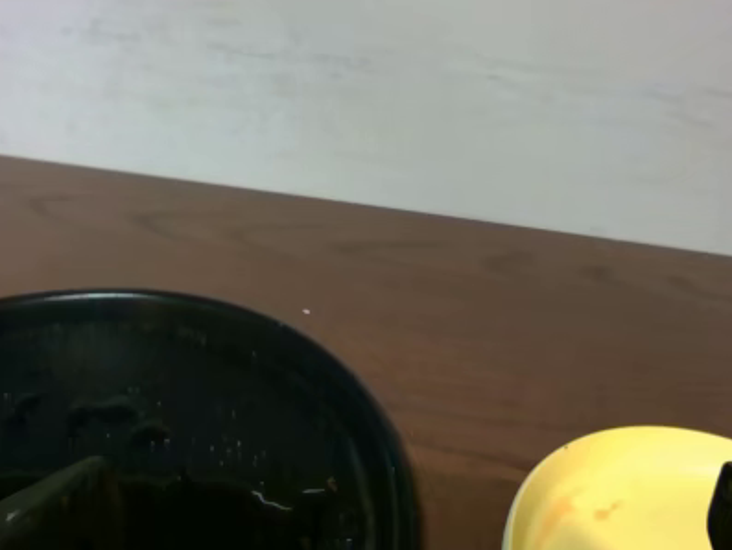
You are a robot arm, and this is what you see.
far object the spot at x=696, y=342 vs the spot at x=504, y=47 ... The spot at x=504, y=47
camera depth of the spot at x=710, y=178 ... 54 centimetres
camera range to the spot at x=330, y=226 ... 58 centimetres
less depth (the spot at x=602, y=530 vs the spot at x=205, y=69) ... The spot at x=602, y=530
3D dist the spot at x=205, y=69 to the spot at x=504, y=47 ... 28 centimetres
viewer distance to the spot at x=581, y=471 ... 28 centimetres
